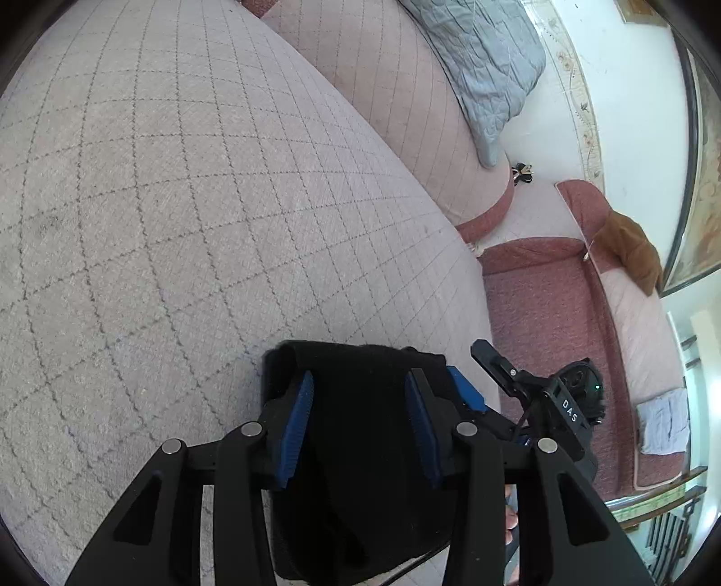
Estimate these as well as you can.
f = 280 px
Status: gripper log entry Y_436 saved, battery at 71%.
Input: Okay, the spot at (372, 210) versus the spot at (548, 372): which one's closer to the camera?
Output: the spot at (372, 210)
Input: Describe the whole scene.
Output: A gripper with black arms and blue pads is at a piece of black fabric over a quilted, pinkish-grey sofa surface. Further along are red-brown upholstery, a blue-grey quilted cloth, a brown cloth and a pale cloth. A second gripper device marked DAS is on the right, and a framed picture hangs on the white wall behind.
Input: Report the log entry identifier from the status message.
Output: Y_436
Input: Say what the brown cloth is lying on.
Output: The brown cloth is draped over the top of the pinkish and red-brown sofa.
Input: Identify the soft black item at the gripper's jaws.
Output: It is a piece of black fabric.
